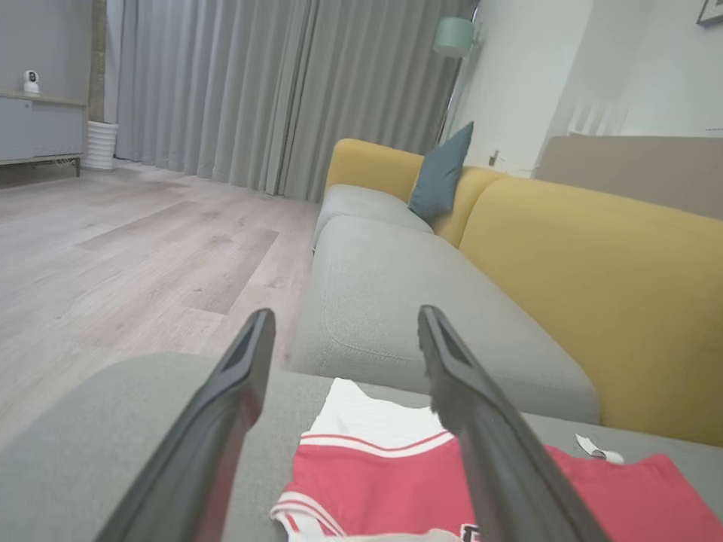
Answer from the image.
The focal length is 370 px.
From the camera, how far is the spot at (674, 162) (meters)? 1.082 meters
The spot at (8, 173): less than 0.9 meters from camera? No
